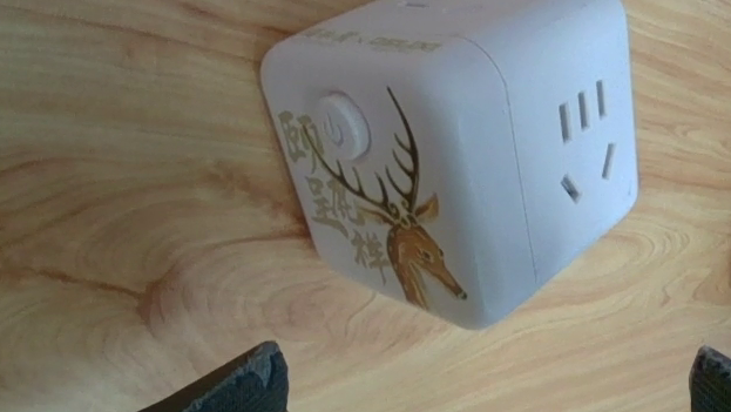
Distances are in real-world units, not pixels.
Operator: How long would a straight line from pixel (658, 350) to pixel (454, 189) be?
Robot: 23 cm
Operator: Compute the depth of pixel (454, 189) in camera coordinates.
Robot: 13 cm
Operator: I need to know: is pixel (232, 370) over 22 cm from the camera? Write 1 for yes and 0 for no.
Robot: 0
